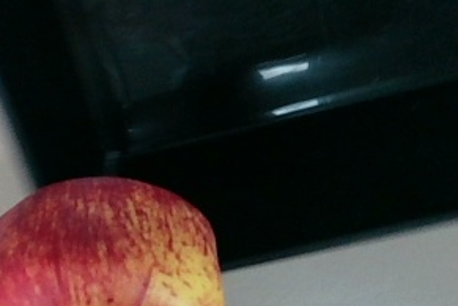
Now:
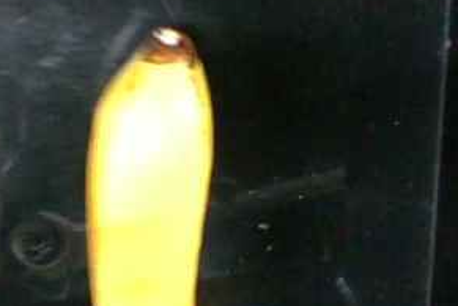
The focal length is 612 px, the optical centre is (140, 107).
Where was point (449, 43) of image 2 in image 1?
out of view
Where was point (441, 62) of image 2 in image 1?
out of view
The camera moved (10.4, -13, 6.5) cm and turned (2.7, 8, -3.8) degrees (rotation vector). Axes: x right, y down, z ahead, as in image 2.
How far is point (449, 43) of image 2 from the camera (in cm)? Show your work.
In image 1: out of view, so can't triangulate
Estimated depth ≈ 21.0 cm
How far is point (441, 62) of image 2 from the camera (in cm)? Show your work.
In image 1: out of view, so can't triangulate
Estimated depth ≈ 21.3 cm
